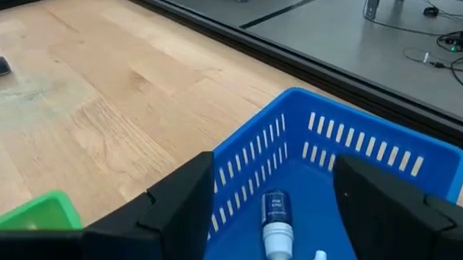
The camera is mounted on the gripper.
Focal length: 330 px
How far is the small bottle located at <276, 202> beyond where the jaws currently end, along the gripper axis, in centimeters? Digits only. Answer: 6.8
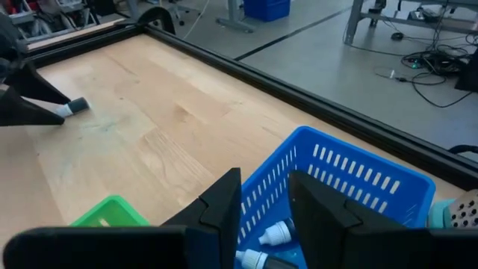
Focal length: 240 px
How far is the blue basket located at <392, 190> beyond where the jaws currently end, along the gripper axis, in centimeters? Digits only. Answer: 7.7
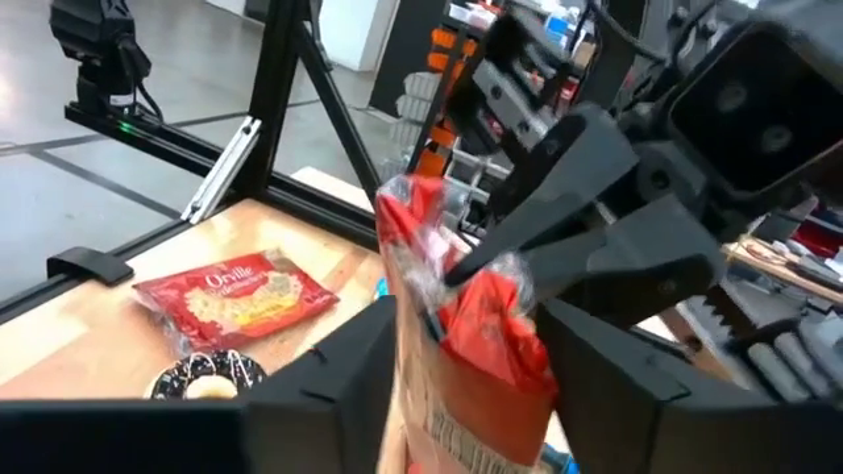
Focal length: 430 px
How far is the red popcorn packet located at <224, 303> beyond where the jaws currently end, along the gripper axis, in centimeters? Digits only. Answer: 23.0
